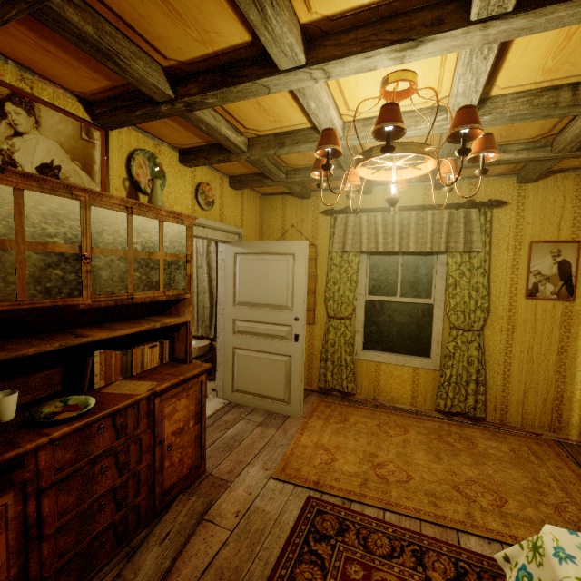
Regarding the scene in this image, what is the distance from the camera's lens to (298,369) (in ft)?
11.2

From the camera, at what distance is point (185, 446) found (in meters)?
2.30

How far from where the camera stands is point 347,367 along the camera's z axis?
395 cm

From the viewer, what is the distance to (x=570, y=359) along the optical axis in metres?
3.13

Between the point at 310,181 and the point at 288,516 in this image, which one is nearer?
the point at 288,516

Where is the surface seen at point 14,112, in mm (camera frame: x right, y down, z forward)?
(-1593, -1031, 1680)

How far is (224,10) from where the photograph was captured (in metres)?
1.30

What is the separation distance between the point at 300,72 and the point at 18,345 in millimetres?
2018

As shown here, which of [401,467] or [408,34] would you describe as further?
[401,467]

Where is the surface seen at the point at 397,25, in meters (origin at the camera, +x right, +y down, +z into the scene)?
(0.47, -1.17, 1.29)

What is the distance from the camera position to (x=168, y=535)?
6.18 feet

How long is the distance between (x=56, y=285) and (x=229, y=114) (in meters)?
1.64

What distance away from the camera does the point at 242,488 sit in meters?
2.36

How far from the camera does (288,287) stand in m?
3.42

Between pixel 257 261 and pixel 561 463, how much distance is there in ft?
12.1

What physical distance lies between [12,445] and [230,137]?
2.30 m

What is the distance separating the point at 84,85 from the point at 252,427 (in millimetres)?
3317

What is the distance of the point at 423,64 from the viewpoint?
1.59 metres

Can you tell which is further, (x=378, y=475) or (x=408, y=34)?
(x=378, y=475)

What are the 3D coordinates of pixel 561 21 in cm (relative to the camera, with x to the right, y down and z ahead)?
(108, -107, 116)

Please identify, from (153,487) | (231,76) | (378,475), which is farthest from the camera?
(378,475)

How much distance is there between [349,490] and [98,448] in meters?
1.87

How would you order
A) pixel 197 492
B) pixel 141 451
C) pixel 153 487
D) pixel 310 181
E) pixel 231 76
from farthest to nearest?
pixel 310 181 → pixel 197 492 → pixel 153 487 → pixel 141 451 → pixel 231 76
